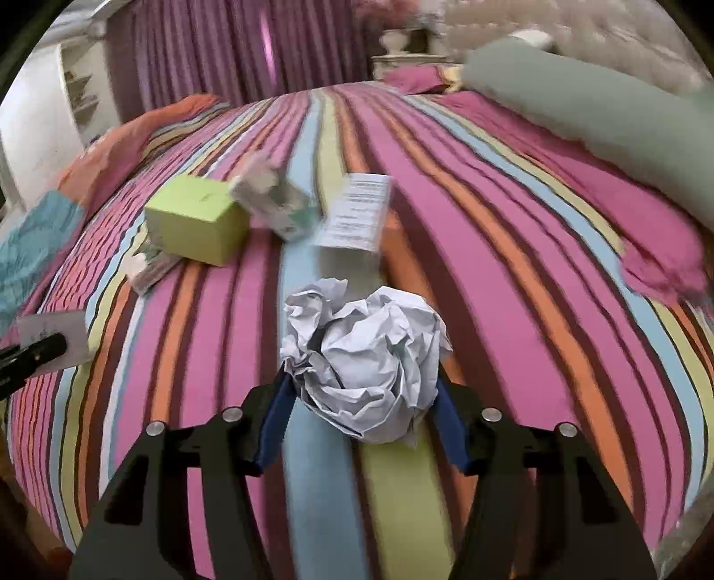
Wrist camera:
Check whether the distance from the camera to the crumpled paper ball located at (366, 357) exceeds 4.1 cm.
Yes.
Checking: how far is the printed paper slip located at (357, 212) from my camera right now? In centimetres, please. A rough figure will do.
15 cm.
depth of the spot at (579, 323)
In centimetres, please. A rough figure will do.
14 cm.
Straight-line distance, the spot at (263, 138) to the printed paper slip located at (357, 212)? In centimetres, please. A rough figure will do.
44 cm.
